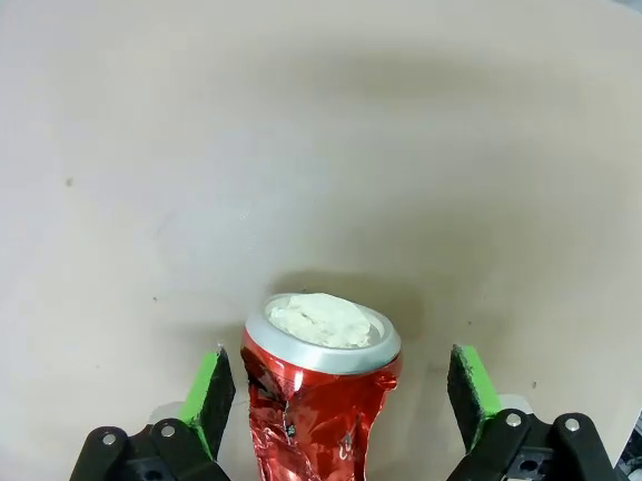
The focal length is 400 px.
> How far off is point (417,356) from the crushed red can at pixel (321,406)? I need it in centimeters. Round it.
6 centimeters.
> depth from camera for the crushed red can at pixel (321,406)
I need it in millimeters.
122 millimeters.
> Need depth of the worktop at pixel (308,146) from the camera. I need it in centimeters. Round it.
15 centimeters.
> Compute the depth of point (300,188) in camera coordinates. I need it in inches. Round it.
6 inches.
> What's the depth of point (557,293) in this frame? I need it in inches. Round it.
6 inches.
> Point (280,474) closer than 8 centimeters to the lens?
No.
